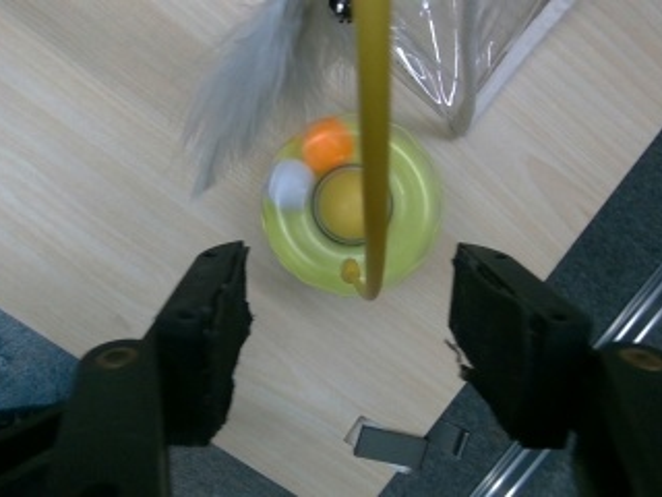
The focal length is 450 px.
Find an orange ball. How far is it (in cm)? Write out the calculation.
Position in the image: (327, 143)
Endpoints: (317, 123), (337, 166)
Size in pixels = √((337 - 317)² + (166 - 123)²) = 47 px
True size ≈ 2.3 cm
Distance from the camera = focal length · true size / size in pixels = 450 · 2.3 / 47 = 22.0 cm
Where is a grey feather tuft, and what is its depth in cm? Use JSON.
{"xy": [245, 63], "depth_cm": 24.8}
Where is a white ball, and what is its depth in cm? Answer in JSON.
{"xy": [290, 185], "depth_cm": 20.9}
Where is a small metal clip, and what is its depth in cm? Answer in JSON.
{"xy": [400, 444], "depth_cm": 28.3}
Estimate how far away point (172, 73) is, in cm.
24.7
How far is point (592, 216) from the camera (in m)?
0.277
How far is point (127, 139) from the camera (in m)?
0.250
